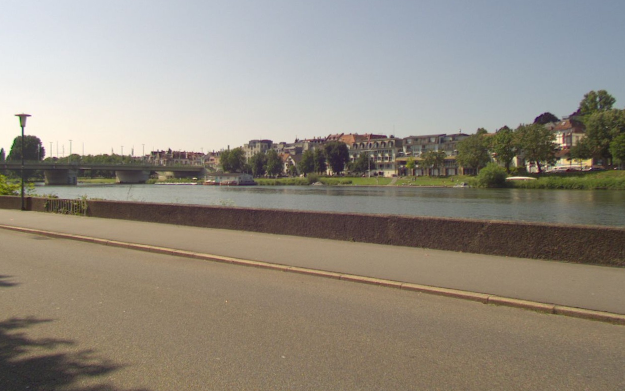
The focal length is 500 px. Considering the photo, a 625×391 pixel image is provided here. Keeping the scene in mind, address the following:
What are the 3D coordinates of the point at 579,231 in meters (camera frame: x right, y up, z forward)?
(4.16, -0.52, 8.38)

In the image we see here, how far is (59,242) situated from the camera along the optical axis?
1175cm

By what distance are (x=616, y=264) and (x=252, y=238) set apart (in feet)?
22.6

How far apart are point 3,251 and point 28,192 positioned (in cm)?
1582

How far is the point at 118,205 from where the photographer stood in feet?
52.0

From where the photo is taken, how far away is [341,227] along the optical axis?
429 inches

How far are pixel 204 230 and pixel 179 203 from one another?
2.84 metres

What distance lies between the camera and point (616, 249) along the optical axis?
816cm

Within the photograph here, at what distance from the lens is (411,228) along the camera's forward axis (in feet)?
32.9

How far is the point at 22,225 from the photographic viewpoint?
48.6 feet

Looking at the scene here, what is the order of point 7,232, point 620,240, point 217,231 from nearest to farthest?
1. point 620,240
2. point 217,231
3. point 7,232

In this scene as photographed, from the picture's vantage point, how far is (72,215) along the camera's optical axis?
17.5 m

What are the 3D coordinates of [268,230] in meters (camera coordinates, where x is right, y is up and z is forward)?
(-1.09, -0.81, 12.11)

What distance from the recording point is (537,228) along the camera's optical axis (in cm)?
871

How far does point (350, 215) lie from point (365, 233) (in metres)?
0.49

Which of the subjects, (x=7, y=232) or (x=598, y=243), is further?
(x=7, y=232)

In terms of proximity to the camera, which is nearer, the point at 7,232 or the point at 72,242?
the point at 72,242

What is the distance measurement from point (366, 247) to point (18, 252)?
720 centimetres

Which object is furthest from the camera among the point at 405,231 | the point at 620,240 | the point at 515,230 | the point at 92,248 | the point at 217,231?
the point at 217,231

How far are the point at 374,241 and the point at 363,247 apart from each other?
0.35 meters

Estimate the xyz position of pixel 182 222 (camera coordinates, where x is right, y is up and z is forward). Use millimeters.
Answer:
(-3697, -734, 13946)

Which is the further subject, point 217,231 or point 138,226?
point 138,226

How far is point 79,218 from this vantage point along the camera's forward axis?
674 inches
